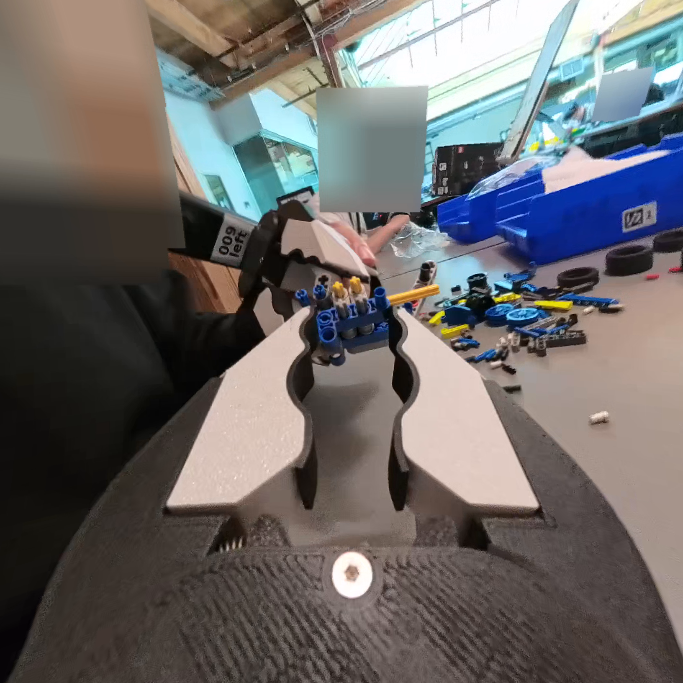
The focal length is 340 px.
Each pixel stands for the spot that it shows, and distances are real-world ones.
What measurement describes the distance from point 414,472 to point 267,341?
0.202 feet

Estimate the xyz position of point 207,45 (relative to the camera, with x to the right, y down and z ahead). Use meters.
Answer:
(-1.488, -3.329, 3.831)

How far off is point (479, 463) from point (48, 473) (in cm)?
28.0

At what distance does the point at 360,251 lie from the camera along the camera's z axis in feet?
0.84

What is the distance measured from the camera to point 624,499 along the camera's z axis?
6.49 inches

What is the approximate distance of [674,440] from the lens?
0.18 m

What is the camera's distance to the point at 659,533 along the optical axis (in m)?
0.15

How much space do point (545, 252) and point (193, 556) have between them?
576 mm

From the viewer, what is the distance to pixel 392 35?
4.79m

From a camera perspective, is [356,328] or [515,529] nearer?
[515,529]

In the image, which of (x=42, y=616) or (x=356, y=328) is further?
(x=356, y=328)

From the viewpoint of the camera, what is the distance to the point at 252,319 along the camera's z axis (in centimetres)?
25.7

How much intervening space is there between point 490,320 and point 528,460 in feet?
1.13

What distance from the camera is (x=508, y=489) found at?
64 mm

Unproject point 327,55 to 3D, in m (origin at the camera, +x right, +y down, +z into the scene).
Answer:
(-0.164, -3.675, 4.328)

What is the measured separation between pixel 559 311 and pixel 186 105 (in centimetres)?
528.6

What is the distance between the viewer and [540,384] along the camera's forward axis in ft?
0.87

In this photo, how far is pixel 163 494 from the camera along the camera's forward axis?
6.6cm

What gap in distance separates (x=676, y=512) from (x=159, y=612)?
213 mm

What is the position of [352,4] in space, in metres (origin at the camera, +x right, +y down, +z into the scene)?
(0.146, -3.969, 3.951)

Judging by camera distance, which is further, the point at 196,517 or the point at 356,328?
the point at 356,328
